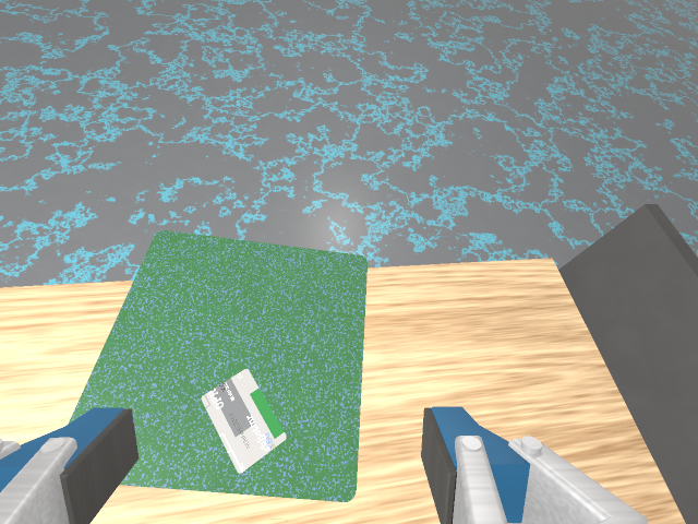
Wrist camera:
Query: At what distance from the camera does the card seen at (243, 419) appear? Roughly is fine.
Result: 1 ft
Query: distance from camera to the spot at (232, 118)?
1. 1 ft
2. 5 ft
3. 3 ft
4. 2 ft
Result: 2.
Query: Guess how far the spot at (32, 152) is from the lens.
1. 9 ft
2. 4 ft
3. 2 ft
Result: 2.
Query: Give the depth of the spot at (106, 144) relative to the camera.
1. 9 ft
2. 5 ft
Result: 2.
Query: Please report the distance between the lens and the spot at (184, 210).
1. 2 ft
2. 1 ft
3. 4 ft
4. 7 ft
Result: 3.
Query: Find out if the spot at (476, 167) is farther than 4 ft from the camera
1. Yes
2. No
Result: 1.
Query: Distance of the spot at (676, 380) from camera < 0.64 ft?
1. No
2. Yes
Result: 1.
